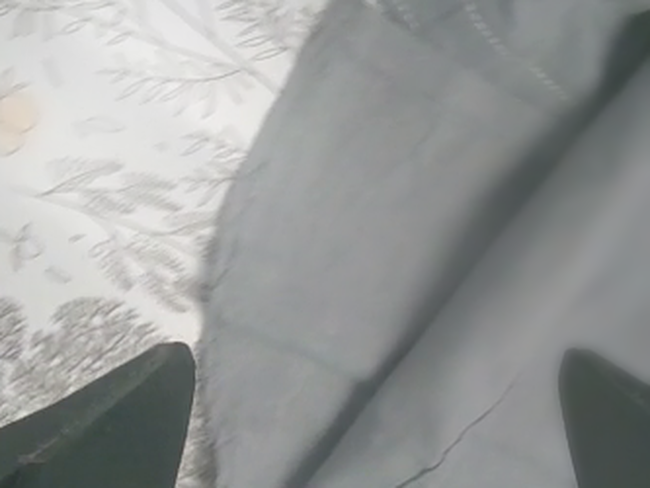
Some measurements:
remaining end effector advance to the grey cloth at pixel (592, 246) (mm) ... 93
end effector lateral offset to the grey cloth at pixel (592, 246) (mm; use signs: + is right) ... 73
